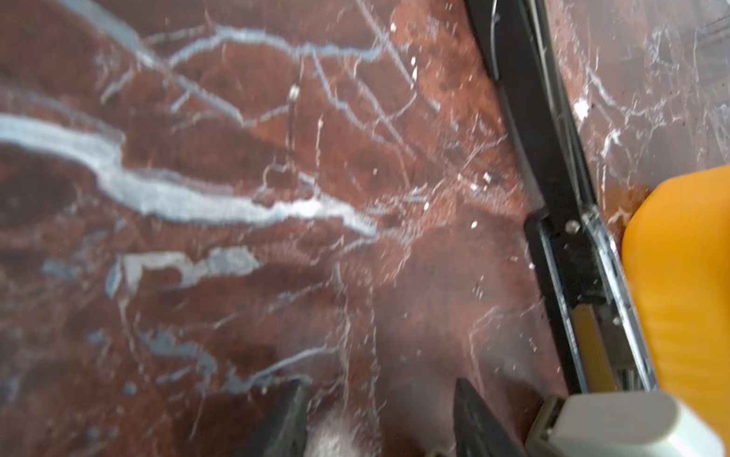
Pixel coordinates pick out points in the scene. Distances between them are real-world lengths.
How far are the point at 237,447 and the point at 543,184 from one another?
167 mm

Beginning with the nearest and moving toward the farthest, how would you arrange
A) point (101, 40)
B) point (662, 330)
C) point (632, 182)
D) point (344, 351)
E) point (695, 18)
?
point (101, 40) < point (344, 351) < point (662, 330) < point (632, 182) < point (695, 18)

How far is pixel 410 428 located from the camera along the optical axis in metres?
0.126

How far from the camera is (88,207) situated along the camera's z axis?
0.083 m

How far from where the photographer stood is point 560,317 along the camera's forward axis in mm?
171

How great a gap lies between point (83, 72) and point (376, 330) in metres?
0.114

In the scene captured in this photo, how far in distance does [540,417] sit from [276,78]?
186mm

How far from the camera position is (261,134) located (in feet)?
0.345

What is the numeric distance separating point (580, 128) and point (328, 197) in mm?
199

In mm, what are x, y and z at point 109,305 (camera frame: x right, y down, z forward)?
(-65, 18, 84)

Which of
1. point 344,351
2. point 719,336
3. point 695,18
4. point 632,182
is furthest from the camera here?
point 695,18

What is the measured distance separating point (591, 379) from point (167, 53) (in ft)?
0.774

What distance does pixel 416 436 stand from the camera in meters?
0.127

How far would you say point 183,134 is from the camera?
94mm

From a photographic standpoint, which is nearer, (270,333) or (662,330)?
(270,333)

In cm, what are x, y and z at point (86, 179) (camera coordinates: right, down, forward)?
(-7.1, -1.2, 8.3)

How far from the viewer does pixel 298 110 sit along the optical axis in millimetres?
112

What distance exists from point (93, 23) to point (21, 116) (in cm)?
2.9

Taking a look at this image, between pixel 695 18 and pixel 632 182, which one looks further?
pixel 695 18

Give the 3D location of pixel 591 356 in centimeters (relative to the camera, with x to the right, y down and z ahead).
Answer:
(12.4, 6.5, 16.9)

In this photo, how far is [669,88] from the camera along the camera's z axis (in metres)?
0.312

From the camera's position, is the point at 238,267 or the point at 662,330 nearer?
the point at 238,267

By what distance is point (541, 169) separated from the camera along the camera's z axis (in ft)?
0.520
